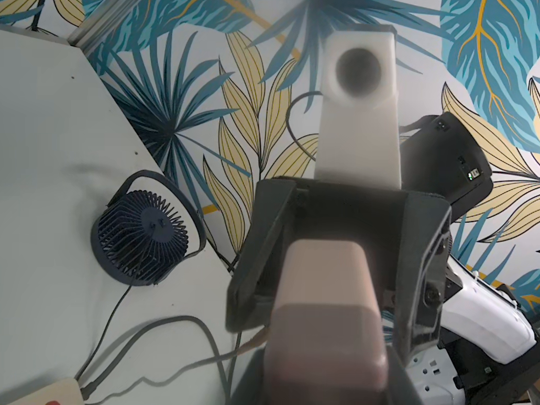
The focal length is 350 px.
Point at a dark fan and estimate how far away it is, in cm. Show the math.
Pixel: (139, 233)
Edges: (115, 195), (172, 268)
Size in pixels = √((172 − 115)² + (268 − 195)²) = 93 px
Real size ≈ 13.5 cm
Distance = focal length × real size / size in pixels = 350 × 13.5 / 93 = 50.8 cm
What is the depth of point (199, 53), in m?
0.758
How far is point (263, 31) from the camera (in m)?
0.729
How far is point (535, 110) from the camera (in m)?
0.659
